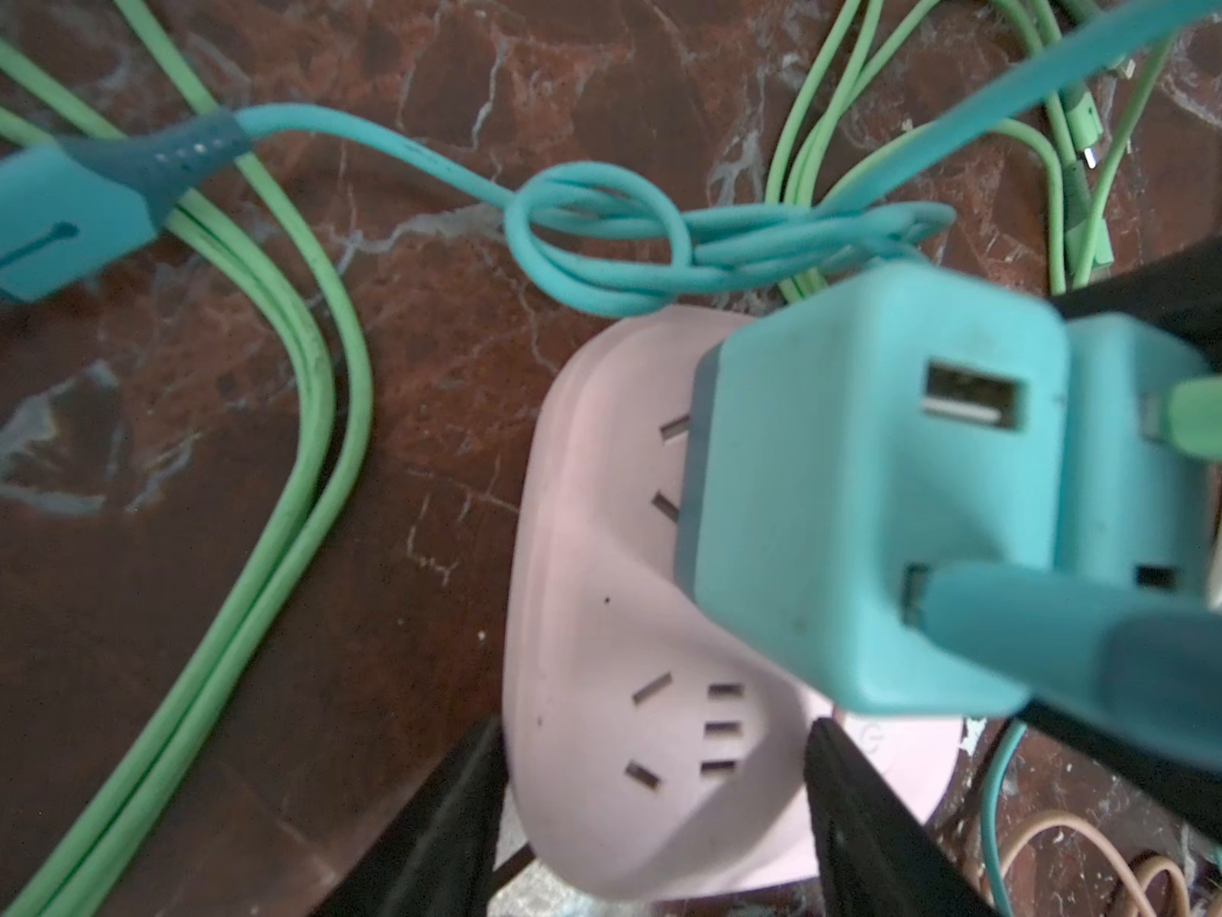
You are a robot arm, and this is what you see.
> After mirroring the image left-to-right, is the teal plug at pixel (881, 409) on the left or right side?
left
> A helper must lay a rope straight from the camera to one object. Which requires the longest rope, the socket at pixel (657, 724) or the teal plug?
the socket
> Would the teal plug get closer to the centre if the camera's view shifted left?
no
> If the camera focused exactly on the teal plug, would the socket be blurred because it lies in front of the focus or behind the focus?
behind the focus
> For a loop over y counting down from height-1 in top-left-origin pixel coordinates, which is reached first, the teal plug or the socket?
the socket
